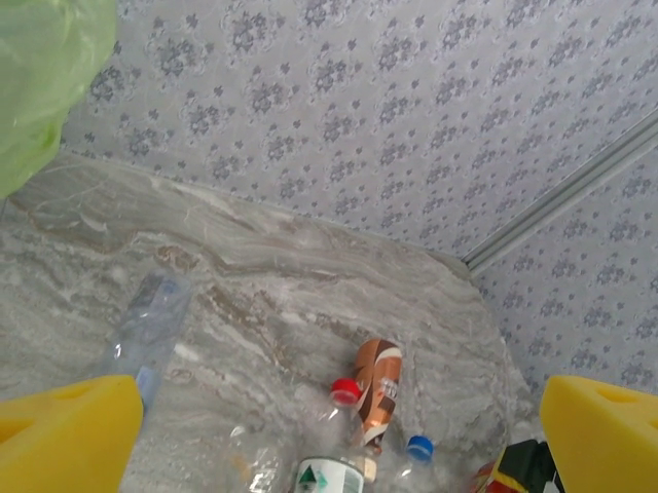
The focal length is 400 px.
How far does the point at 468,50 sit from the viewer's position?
539mm

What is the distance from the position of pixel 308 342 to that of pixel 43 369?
288 mm

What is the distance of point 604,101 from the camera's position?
2.231 feet

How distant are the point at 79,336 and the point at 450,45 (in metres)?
0.55

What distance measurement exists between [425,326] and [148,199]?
0.48 metres

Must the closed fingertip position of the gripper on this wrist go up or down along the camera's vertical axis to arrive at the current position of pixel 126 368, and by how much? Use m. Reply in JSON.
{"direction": "down", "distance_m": 0.080}

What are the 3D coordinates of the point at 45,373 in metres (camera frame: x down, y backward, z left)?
(0.108, -0.341, 0.246)

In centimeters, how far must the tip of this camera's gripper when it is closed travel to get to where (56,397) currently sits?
5.8

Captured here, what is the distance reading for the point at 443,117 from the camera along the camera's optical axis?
62.3 centimetres

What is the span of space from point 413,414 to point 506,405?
0.24 meters

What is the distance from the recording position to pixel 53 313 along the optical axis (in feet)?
1.22

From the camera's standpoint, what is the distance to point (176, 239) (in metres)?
0.51

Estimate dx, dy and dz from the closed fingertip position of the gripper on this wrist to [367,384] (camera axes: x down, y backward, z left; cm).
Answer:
(13.1, -39.2, -3.9)

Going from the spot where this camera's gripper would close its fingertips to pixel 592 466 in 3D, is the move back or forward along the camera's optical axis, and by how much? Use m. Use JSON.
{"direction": "back", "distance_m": 0.018}

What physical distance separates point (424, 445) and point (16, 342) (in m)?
0.43

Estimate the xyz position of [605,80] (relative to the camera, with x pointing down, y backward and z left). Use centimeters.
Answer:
(-26.9, -64.4, -43.8)

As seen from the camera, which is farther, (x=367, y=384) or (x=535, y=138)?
(x=535, y=138)

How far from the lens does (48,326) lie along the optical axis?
14.31 inches

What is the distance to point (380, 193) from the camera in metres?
0.73

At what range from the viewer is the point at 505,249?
3.093 feet

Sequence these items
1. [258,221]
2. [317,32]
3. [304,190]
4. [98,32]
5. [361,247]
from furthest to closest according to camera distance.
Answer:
[361,247] → [304,190] → [258,221] → [317,32] → [98,32]

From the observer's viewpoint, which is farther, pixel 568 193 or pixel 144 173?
pixel 568 193

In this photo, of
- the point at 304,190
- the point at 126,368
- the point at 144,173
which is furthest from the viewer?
the point at 304,190

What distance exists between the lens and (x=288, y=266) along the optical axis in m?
0.60

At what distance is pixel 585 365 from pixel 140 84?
0.88m

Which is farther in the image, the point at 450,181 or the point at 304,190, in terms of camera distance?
the point at 450,181

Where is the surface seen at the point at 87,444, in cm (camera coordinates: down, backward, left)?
(3.8, -7.6, 4.7)
